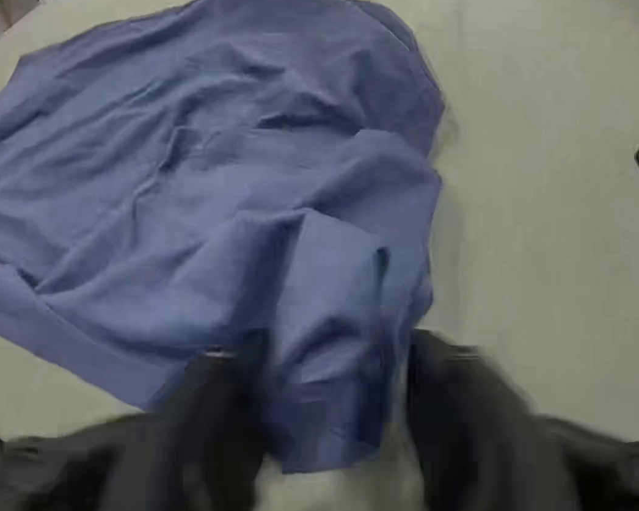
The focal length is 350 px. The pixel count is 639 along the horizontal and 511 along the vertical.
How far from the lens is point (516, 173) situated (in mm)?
181

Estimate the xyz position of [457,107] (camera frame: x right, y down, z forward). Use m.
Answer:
(0.097, -0.101, 0.212)

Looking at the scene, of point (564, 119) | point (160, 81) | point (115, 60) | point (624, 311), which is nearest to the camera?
point (624, 311)

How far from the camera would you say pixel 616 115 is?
191 mm

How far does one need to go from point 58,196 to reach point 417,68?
0.944 ft

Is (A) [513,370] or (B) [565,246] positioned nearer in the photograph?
(A) [513,370]

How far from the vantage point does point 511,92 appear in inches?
8.43

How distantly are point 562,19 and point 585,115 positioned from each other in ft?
0.649

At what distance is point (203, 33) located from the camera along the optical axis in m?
0.296

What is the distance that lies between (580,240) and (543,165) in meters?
0.055

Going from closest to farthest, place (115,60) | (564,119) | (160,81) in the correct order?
(564,119) < (160,81) < (115,60)

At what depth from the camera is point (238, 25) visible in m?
0.286

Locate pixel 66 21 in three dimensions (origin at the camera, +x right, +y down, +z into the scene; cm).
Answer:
(-60.1, -49.4, 52.6)

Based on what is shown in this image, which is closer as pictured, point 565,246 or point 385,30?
point 565,246

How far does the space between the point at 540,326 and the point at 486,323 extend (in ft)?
0.090

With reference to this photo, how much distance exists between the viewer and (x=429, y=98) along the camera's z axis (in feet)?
0.682

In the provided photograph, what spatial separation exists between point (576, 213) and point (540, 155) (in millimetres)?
47

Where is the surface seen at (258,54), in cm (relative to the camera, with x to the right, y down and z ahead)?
(-5.2, -16.0, 24.3)

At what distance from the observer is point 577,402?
12.0 cm

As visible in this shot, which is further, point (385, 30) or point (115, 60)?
point (115, 60)

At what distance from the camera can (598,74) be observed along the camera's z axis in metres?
0.217

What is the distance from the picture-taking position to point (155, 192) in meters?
0.203

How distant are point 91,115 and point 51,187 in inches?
3.19
